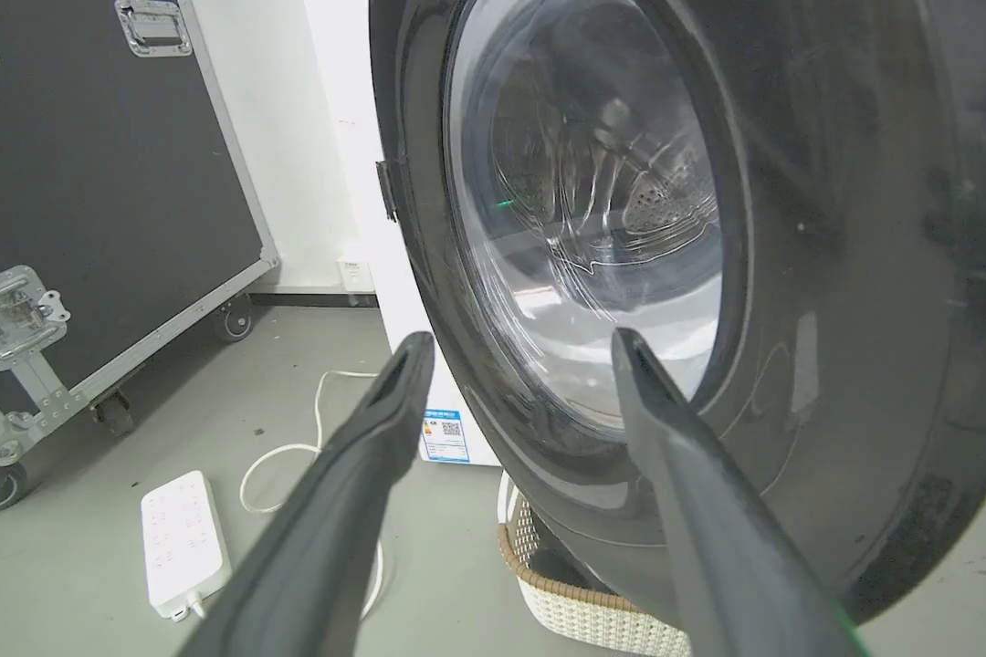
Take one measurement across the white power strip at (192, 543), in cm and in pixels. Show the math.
Real size ≈ 10.9 cm
Edge pixels: (145, 556), (222, 536)
Size in the image = √((222 − 145)² + (556 − 536)²) = 80 px
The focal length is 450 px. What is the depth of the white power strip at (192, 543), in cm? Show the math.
Depth = focal length × real size ÷ size in the image = 450 × 10.9 ÷ 80 = 61.3 cm
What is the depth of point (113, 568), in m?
0.624
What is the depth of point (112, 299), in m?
0.792
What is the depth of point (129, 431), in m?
0.890
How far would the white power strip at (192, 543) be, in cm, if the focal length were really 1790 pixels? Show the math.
Depth = focal length × real size ÷ size in the image = 1790 × 10.9 ÷ 80 = 243.9 cm
